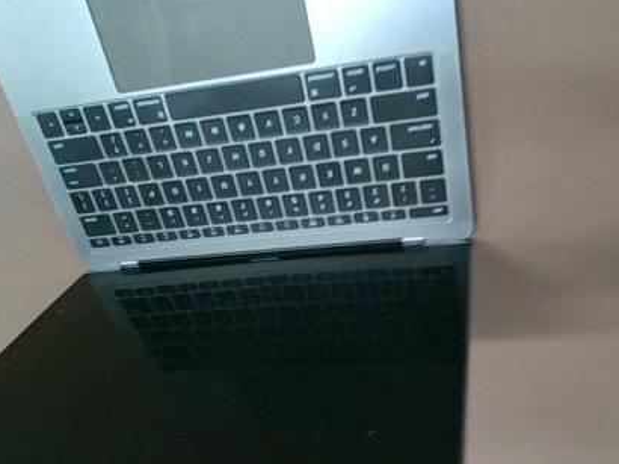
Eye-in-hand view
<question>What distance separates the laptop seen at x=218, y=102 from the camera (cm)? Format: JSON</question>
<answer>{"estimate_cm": 37.0}</answer>
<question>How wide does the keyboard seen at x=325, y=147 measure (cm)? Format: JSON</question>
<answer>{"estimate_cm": 9.9}</answer>
